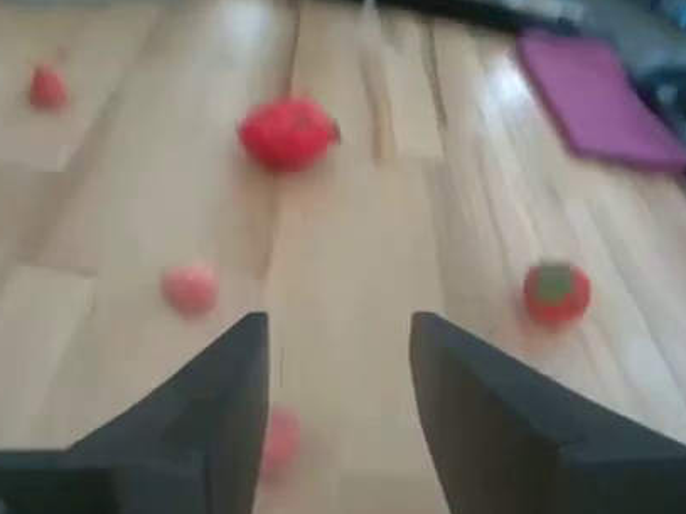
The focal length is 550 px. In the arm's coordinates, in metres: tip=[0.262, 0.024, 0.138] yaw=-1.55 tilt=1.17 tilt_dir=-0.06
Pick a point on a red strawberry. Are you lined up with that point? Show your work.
Red strawberry: pixel (287, 130)
Where the gripper would land if it went straight down: below the picture
Gap right in the picture ≈ 0.003 m
Gap up in the picture ≈ 0.250 m
Picture right, in the arm's axes = (cos(yaw), sin(yaw)) = (cos(-1.55), sin(-1.55)) = (0.021, -1.000)
Picture up, in the arm's axes = (-sin(yaw), cos(yaw)) = (1.000, 0.021)
Move = gap right × picture right + gap up × picture up = 0.003 × (0.021, -1.000) + 0.250 × (1.000, 0.021) = (0.250, 0.002) m
Target = tip + move = (0.262, 0.024) + (0.250, 0.002) = (0.512, 0.026) m
Length of the move = √(0.250² + 0.002²) = 0.250 m
Lined up (within 0.02 m)? 0.250 ≥ 0.02, so no
